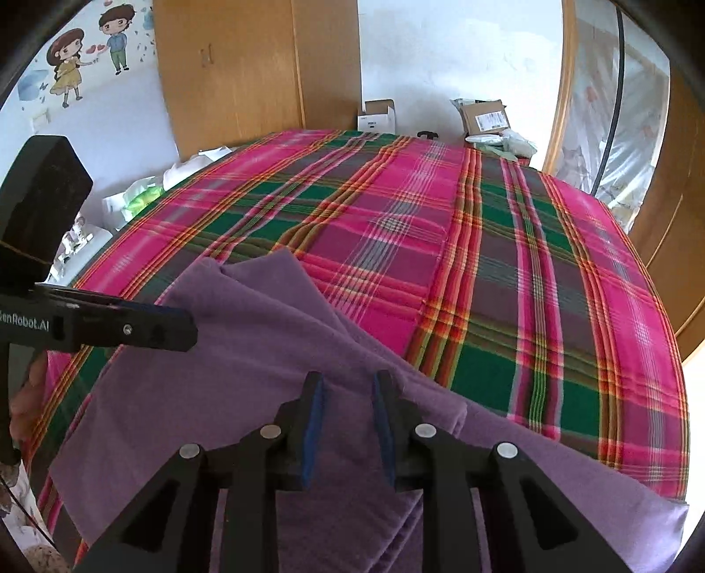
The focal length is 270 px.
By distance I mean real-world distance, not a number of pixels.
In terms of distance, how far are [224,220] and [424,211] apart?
8.48 inches

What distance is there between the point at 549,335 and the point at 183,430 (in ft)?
0.775

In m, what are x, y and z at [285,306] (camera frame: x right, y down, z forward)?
(-0.036, -0.001, 0.146)

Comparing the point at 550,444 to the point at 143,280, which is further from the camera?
the point at 143,280

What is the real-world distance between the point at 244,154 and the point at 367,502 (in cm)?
54.5

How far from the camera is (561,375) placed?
0.134 m

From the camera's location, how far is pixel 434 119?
103.5 cm

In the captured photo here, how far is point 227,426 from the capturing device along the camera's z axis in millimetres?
111

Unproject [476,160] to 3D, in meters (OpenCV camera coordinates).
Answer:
(0.212, -0.249, 0.368)

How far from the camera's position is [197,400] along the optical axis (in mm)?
120

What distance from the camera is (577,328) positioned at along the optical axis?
6.09 inches

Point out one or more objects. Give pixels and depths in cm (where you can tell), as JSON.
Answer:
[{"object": "wooden wardrobe", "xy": [238, 74]}, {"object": "garment", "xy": [247, 361], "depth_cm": 13.2}]

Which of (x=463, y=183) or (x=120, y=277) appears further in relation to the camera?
(x=463, y=183)

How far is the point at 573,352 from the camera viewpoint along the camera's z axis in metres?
0.143

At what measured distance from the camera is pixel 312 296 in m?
0.155

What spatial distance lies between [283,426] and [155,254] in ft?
0.886

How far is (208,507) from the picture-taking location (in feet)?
0.161

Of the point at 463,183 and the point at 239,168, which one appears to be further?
the point at 239,168
